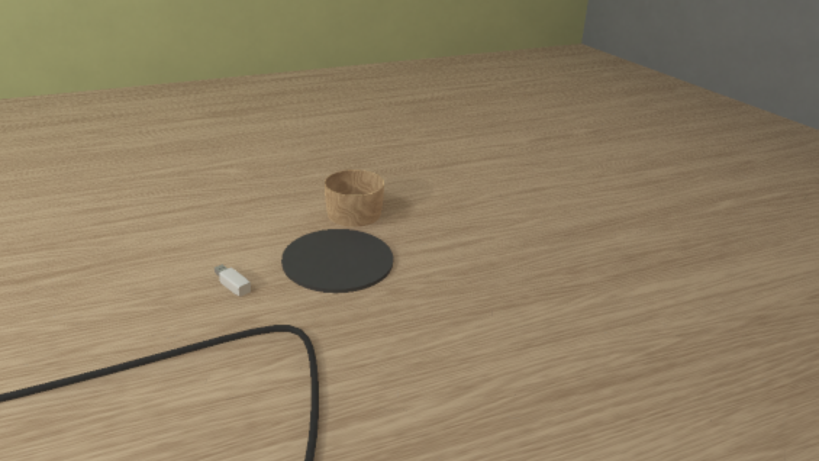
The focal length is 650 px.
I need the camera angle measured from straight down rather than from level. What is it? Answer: about 60°
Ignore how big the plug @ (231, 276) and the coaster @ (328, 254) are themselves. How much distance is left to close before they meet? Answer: about 3.6 centimetres
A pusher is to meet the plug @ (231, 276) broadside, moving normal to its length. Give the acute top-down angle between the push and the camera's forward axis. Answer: about 43°
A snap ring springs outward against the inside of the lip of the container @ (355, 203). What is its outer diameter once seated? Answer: about 5.8 centimetres
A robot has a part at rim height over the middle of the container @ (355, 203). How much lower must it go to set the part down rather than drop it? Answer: about 3.2 centimetres
